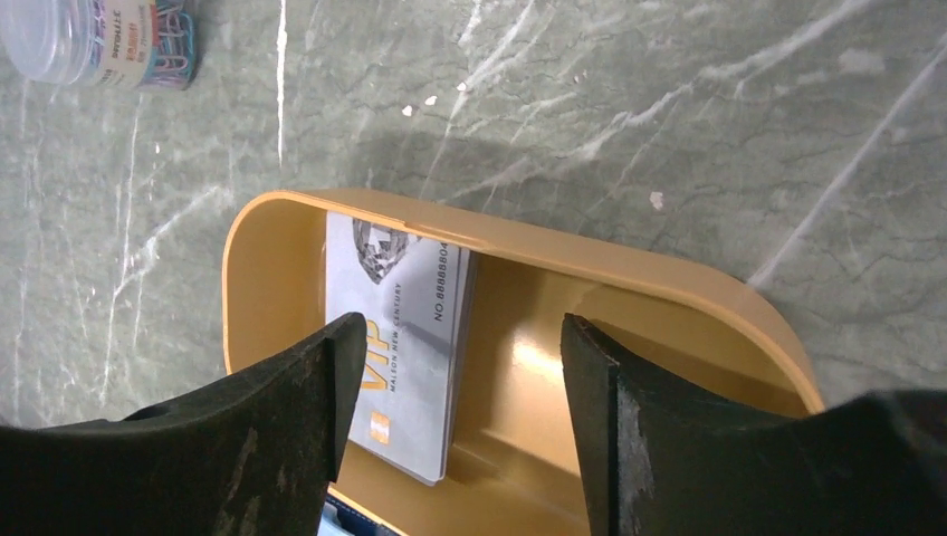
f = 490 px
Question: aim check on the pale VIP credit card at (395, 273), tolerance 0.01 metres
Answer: no

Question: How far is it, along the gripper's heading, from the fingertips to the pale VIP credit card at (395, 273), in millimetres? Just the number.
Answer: 16

